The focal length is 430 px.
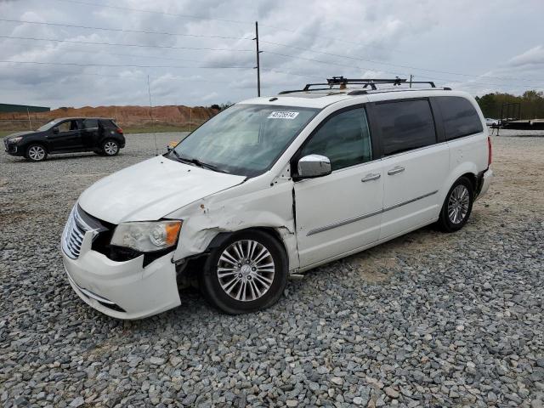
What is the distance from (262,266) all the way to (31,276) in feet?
8.24

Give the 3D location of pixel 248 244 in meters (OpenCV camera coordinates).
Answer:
(-0.19, 0.33, 3.48)

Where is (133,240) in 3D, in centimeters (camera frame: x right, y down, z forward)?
(-99, 26, 311)

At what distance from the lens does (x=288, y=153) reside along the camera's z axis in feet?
12.2

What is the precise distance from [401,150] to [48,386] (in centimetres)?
375

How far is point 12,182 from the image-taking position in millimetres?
10812

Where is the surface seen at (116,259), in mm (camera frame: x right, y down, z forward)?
(-1131, 404, 3133)

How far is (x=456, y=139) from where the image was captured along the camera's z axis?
5246mm

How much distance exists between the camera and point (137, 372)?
2.89 m

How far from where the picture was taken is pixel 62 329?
3.41 m

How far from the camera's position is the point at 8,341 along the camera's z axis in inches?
129

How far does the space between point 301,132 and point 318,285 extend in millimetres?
1453

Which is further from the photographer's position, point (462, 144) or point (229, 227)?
point (462, 144)

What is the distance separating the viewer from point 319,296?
153 inches

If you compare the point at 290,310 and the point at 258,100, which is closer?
the point at 290,310

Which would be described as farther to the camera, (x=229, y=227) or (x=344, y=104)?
(x=344, y=104)

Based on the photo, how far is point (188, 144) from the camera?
15.3ft

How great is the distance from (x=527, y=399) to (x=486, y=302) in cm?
126

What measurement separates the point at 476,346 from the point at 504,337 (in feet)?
0.90

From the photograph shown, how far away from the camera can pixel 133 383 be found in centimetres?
278

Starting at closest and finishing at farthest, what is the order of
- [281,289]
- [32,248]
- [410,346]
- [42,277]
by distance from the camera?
[410,346], [281,289], [42,277], [32,248]

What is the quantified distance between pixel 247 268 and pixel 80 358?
53.8 inches

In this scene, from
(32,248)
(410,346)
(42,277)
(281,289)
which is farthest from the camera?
(32,248)
